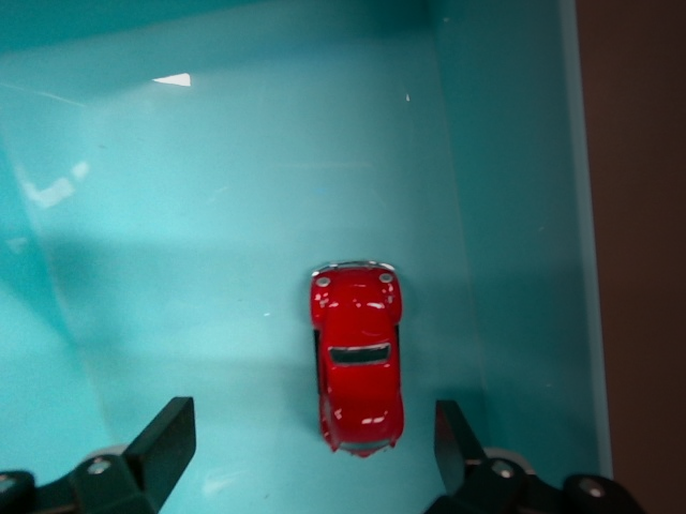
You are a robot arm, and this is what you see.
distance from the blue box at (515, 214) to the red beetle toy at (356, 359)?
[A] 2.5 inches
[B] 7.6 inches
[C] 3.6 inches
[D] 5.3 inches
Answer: [C]
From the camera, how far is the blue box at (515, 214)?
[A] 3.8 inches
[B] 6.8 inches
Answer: [B]
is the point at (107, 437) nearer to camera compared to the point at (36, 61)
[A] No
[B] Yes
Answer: [A]
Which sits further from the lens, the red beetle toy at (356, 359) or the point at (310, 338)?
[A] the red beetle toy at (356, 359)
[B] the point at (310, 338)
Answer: [B]
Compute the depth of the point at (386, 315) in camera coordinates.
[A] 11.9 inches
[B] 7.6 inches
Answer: [B]
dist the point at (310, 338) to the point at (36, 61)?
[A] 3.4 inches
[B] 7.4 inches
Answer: [B]
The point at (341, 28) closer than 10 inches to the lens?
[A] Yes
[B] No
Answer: [A]
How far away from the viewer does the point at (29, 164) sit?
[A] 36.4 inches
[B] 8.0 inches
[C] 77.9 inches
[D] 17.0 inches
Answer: [B]
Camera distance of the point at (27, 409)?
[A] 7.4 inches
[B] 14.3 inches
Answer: [A]
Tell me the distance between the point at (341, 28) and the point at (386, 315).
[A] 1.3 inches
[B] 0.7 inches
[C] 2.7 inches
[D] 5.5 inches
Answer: [D]
